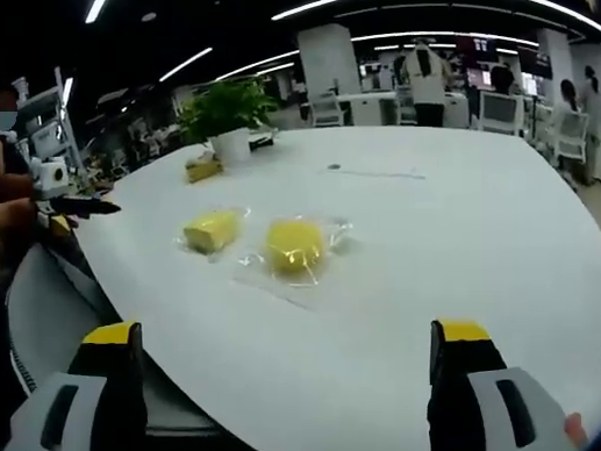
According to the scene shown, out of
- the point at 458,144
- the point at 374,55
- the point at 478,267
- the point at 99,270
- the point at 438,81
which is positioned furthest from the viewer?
the point at 374,55

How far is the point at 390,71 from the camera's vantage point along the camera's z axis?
4.388 meters

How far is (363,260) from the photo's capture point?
321mm

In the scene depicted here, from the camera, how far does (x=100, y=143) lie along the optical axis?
3970mm

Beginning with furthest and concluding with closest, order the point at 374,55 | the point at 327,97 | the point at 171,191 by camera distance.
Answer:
1. the point at 374,55
2. the point at 327,97
3. the point at 171,191

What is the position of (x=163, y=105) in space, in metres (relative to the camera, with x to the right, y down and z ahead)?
(-3.090, -2.739, 4.471)

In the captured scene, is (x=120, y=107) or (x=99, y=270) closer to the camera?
(x=99, y=270)

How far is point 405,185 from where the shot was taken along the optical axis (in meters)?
0.486

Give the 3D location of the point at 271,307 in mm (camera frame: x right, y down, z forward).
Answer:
(-34, 98, 281)

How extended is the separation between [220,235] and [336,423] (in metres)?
0.337

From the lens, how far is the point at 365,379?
0.599ft

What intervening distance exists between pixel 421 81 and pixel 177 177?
243.8 cm

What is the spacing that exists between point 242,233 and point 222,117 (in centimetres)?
54.1

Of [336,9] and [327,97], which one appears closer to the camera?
[327,97]

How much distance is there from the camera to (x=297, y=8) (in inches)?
111.58

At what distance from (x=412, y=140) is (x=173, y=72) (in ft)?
18.678

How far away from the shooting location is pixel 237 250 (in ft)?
1.305

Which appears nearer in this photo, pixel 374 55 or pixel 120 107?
pixel 120 107

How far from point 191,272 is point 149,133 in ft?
18.674

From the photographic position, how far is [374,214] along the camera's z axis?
41.3cm

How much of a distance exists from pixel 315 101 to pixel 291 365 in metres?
3.645

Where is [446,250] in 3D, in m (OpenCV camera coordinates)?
(0.204, 0.036, 0.298)

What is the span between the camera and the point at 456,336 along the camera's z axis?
0.264ft
